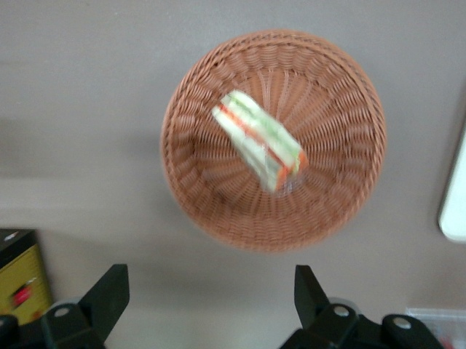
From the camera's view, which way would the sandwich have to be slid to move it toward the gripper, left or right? left
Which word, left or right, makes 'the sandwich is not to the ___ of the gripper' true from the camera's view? left
